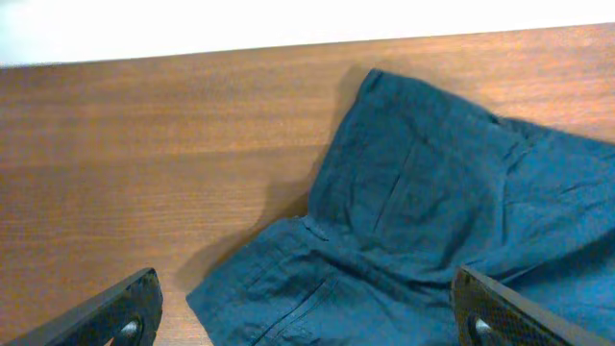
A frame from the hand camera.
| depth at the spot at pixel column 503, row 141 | 0.408 m |
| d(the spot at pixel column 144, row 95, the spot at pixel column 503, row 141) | 0.490 m |
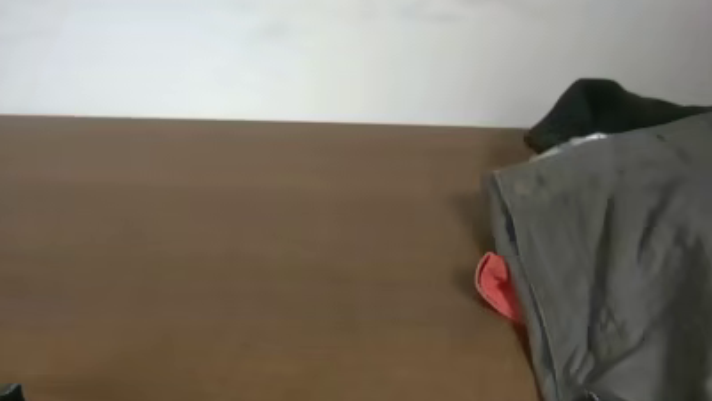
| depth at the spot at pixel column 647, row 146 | 0.442 m |
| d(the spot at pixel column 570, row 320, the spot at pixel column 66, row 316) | 0.305 m |
